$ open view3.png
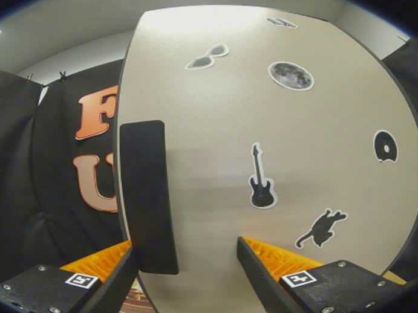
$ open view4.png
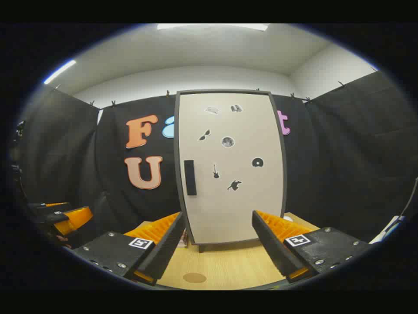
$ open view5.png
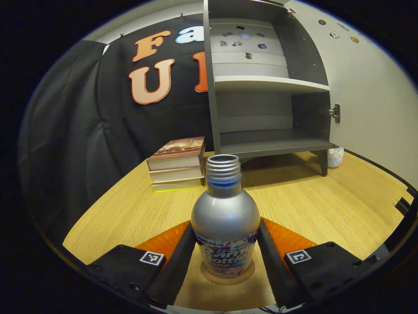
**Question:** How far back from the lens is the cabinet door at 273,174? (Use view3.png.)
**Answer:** approximately 15.4 centimetres

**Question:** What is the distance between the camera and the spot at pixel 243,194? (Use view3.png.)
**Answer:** approximately 15.2 centimetres

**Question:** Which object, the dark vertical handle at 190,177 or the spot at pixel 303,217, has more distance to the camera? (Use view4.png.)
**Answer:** the spot at pixel 303,217

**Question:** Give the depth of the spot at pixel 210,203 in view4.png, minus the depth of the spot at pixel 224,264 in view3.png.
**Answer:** 34.5 centimetres

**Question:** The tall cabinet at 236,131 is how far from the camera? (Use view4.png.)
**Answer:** approximately 51.3 centimetres

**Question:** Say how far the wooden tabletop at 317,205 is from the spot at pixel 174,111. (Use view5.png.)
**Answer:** approximately 80.1 centimetres

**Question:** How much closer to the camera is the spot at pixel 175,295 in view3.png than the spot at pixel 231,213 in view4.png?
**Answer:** 34.9 centimetres

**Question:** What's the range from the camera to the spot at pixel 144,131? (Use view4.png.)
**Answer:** approximately 105.2 centimetres

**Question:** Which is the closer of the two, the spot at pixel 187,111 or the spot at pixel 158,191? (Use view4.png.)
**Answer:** the spot at pixel 187,111

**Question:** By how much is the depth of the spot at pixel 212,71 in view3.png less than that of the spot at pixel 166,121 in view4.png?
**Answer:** 90.0 centimetres

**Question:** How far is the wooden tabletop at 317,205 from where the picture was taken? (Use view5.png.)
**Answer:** approximately 24.1 centimetres

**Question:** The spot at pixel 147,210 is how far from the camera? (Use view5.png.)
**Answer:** approximately 33.6 centimetres

